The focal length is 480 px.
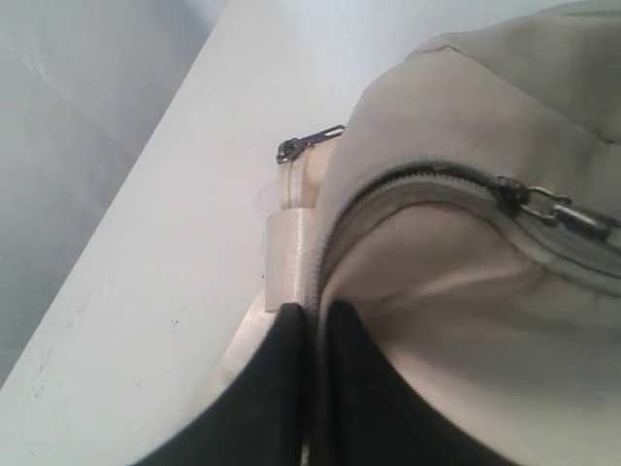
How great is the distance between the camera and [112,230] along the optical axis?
1.494ft

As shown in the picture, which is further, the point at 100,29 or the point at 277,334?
the point at 100,29

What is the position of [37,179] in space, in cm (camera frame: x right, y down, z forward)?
(-25.6, -3.0, 45.4)

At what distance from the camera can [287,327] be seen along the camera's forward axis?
0.10 metres

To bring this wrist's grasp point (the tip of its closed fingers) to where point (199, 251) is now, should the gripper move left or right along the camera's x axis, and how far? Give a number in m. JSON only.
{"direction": "left", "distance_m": 0.094}

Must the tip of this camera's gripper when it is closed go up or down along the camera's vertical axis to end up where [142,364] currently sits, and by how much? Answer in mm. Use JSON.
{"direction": "down", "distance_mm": 83}

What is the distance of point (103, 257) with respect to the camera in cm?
44.0

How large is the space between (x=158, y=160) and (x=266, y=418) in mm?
449

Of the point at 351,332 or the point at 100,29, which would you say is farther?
the point at 100,29

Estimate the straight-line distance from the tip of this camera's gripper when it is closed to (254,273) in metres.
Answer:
0.25

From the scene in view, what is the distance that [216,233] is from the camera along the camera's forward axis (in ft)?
1.33

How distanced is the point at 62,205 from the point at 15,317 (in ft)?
0.38

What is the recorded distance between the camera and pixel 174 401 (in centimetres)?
33.5

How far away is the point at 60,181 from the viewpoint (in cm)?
47.7

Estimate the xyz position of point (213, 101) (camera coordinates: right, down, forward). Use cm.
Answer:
(-10.1, -11.6, 50.7)

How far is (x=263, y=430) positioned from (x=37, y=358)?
0.41m

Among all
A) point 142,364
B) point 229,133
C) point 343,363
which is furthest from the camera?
point 229,133

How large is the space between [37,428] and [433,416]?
0.39 meters

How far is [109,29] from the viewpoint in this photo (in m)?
0.50

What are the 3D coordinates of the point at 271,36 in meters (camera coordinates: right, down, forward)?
(-0.042, -0.194, 0.533)

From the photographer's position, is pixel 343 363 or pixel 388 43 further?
pixel 388 43

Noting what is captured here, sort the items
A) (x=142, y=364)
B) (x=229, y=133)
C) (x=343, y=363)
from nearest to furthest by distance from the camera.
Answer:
1. (x=343, y=363)
2. (x=142, y=364)
3. (x=229, y=133)

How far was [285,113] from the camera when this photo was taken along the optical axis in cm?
45.5

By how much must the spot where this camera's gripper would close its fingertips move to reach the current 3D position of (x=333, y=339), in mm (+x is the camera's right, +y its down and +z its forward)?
(3, -6, -23)

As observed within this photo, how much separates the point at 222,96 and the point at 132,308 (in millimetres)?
235

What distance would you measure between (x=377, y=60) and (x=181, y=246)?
0.804ft

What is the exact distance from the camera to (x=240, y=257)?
1.254ft
